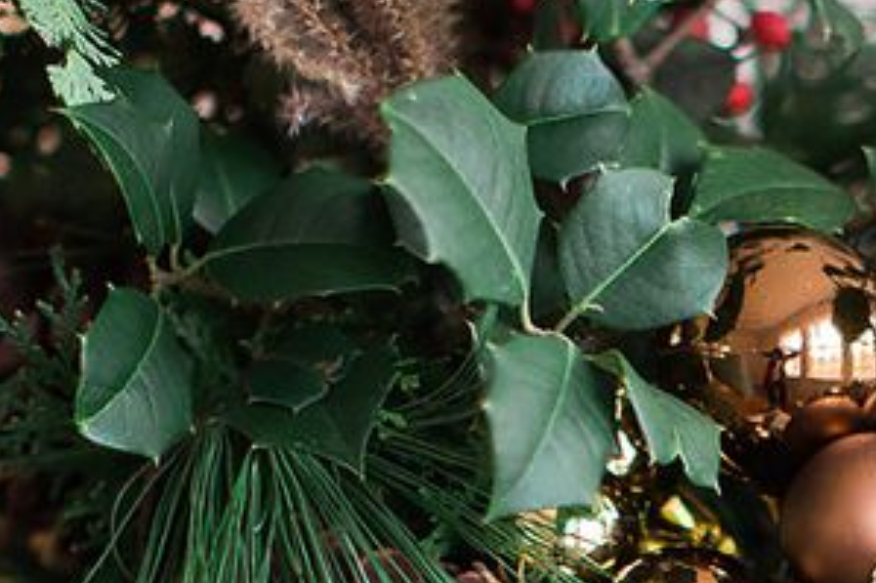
1. Range to the gold ornament ball located at (798,347)?
84.7 cm
